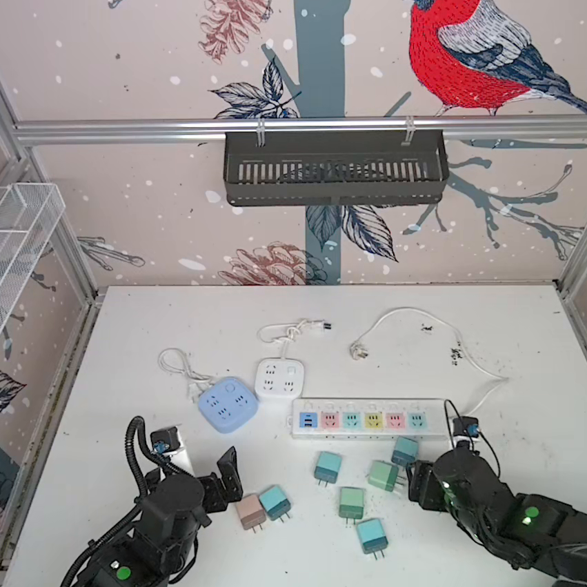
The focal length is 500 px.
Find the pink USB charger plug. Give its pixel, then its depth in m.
(252, 515), 0.860 m
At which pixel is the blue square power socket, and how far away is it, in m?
(230, 403), 1.001 m
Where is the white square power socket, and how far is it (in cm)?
(275, 376), 103.9 cm
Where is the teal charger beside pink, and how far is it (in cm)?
(275, 502), 87.1 cm
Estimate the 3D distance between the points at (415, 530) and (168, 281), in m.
0.816
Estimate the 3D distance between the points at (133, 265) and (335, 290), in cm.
50.5
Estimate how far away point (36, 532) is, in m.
0.870
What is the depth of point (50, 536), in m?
0.866
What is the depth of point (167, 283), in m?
1.269
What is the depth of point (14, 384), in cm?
98.6
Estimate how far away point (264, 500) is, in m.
0.875
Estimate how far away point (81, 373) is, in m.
1.090
